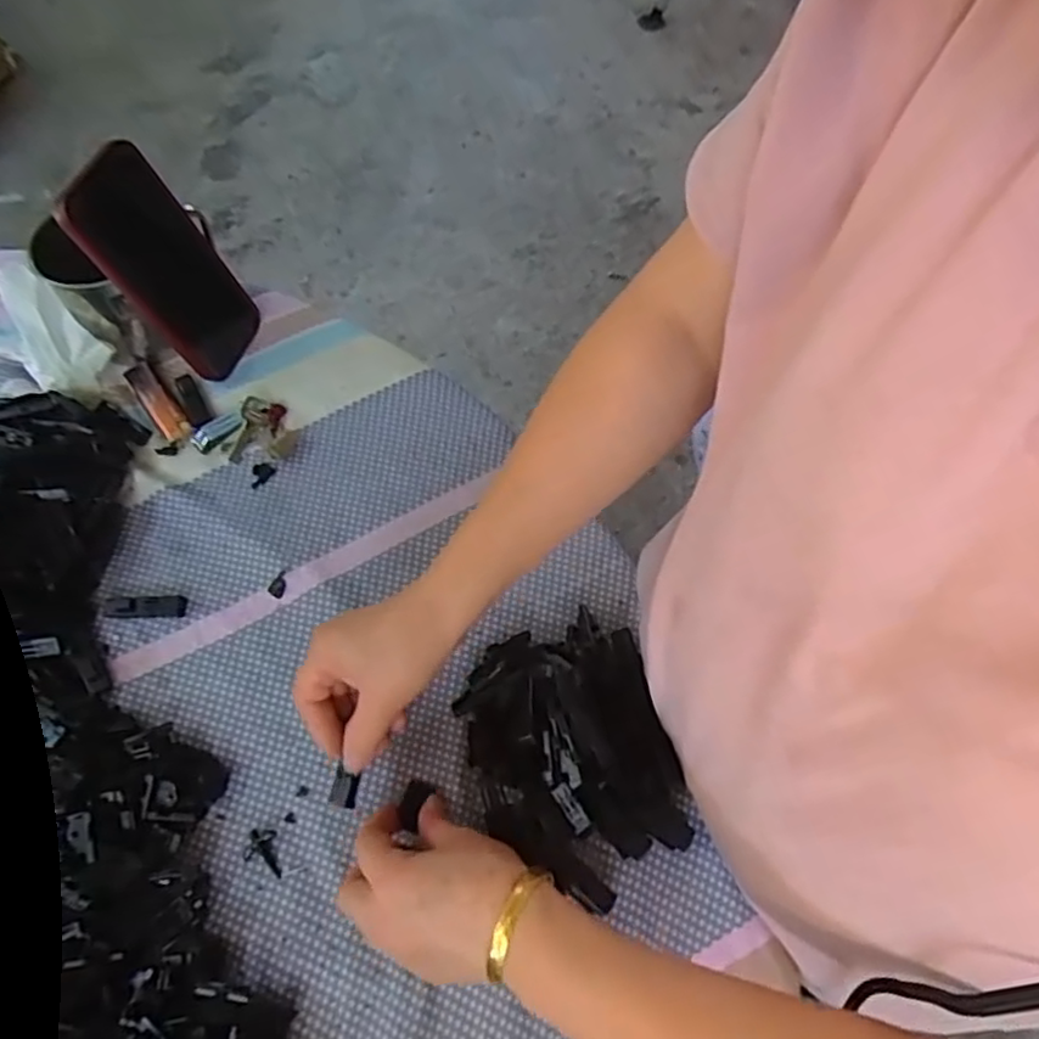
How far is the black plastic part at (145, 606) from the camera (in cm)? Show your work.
Edge pixels: (101, 608), (188, 605)
Physical size across the view ≈ 5.7 cm
Size in pixels = √((188 − 101)² + (608 − 605)²) = 87 px
Focal length ≈ 740 px
Depth = focal length × physical size ÷ size in pixels = 740 × 5.7 ÷ 87 = 48.5 cm
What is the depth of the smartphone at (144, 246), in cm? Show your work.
Edge pixels: (84, 167), (243, 357)
Physical size across the view ≈ 17.6 cm
Size in pixels = √((243 − 84)² + (357 − 167)²) = 248 px
Depth = focal length × physical size ÷ size in pixels = 740 × 17.6 ÷ 248 = 52.5 cm
